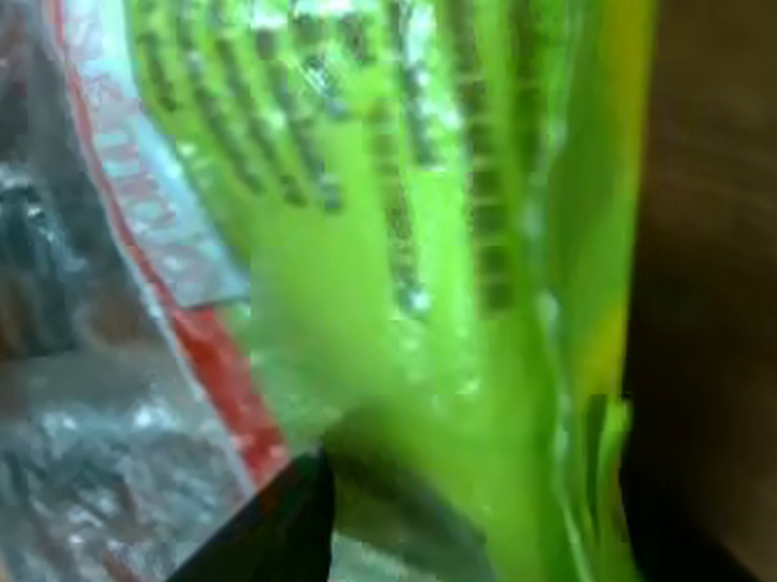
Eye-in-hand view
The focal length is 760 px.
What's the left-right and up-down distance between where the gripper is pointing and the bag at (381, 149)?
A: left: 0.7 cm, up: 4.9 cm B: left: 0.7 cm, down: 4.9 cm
A
